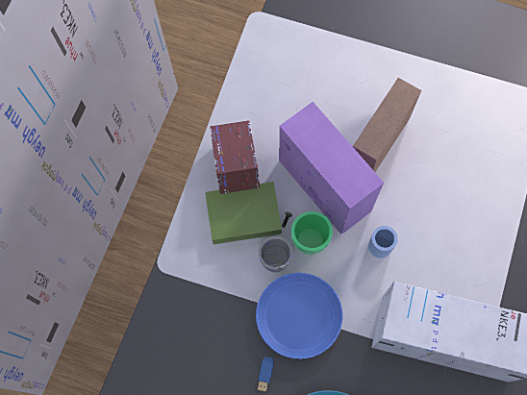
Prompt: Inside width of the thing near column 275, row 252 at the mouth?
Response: 4 centimeters

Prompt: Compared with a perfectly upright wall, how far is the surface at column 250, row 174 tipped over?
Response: 18°

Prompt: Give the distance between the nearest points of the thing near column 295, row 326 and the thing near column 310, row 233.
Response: 3 centimeters

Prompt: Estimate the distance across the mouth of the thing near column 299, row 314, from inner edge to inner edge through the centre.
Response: 12 centimeters

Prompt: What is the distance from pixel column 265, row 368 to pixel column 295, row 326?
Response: 7 centimeters

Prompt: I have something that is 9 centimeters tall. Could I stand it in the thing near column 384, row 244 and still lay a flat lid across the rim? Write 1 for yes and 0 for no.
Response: 0

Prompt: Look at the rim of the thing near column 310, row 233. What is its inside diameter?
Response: 5 centimeters

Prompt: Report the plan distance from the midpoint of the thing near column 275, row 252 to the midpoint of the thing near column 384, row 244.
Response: 15 centimeters

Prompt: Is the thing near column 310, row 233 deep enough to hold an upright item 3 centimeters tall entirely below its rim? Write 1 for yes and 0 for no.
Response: 1

